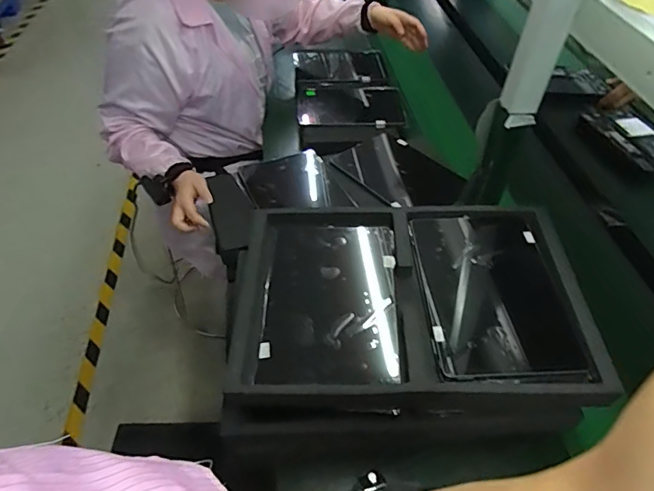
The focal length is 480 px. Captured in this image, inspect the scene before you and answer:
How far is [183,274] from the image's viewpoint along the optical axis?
1751 millimetres

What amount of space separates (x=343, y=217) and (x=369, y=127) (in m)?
0.491

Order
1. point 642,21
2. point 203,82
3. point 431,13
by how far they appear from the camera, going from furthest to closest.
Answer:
point 431,13
point 203,82
point 642,21

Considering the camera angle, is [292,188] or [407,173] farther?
[407,173]

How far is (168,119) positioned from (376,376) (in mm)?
758

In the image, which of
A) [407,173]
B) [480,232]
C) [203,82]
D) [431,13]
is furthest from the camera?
[431,13]

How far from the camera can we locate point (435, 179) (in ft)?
5.385

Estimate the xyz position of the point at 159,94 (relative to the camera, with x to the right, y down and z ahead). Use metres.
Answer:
(-0.341, -0.306, 0.982)

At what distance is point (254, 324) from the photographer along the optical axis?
1.981 feet

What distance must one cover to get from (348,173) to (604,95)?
2.887 feet

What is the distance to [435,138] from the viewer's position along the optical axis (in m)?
1.928

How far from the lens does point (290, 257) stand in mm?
681

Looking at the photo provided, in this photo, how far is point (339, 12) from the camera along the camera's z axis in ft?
4.045

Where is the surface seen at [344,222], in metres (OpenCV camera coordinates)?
(0.026, -0.034, 0.722)

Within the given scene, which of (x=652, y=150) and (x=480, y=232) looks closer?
(x=480, y=232)

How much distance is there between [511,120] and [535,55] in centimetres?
9.1

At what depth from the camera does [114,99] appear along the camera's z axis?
982mm

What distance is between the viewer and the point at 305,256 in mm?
683

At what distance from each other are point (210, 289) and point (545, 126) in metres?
1.214

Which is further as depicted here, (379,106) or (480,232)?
(379,106)

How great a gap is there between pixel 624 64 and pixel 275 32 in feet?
3.056

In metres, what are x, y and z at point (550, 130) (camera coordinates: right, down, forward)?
(0.668, -0.342, 1.438)

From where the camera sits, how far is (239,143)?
3.833 feet
